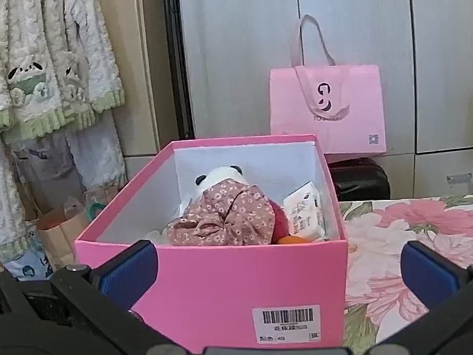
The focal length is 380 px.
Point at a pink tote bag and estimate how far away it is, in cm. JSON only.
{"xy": [334, 101], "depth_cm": 103.8}
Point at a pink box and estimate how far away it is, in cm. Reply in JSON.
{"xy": [215, 295], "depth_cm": 26.0}
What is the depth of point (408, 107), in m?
1.15
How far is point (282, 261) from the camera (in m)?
0.25
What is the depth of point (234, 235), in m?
0.34
